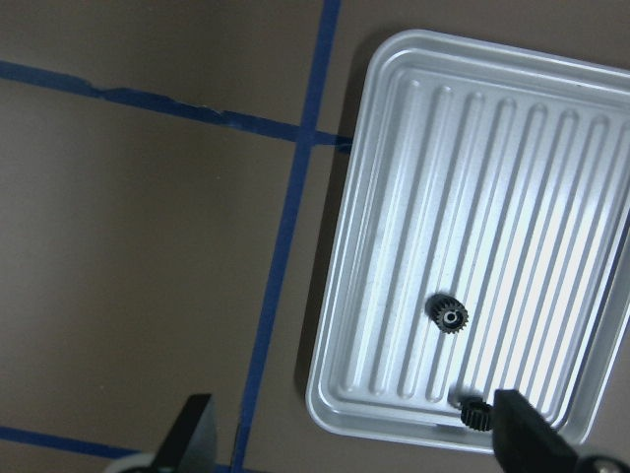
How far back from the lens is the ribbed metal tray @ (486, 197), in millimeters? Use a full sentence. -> Seen from the camera, the ribbed metal tray @ (486, 197) lies at a depth of 291 mm.
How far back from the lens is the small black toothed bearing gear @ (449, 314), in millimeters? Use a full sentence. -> Seen from the camera, the small black toothed bearing gear @ (449, 314) lies at a depth of 303 mm.
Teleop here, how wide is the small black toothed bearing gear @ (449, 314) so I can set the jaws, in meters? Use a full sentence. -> The small black toothed bearing gear @ (449, 314) measures 0.024 m across.
